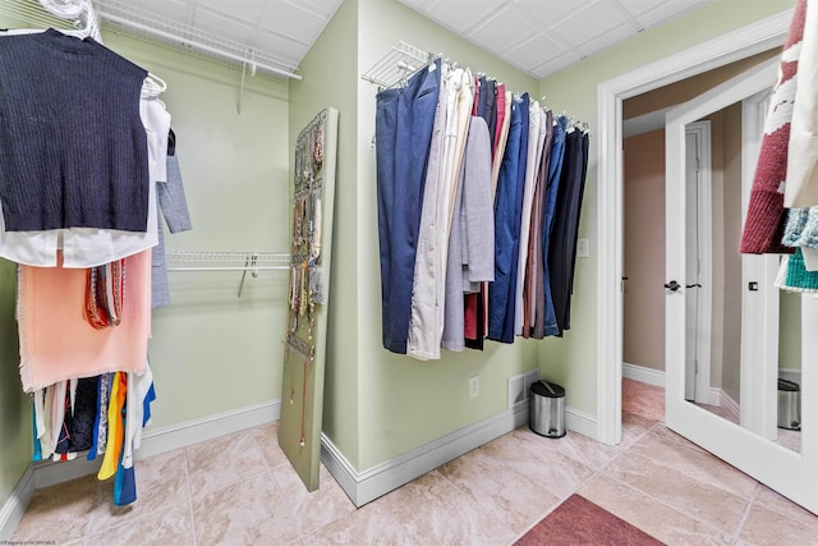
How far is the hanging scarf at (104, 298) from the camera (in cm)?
122.0
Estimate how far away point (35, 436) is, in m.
1.274
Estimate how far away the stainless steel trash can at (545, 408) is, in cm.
204.9
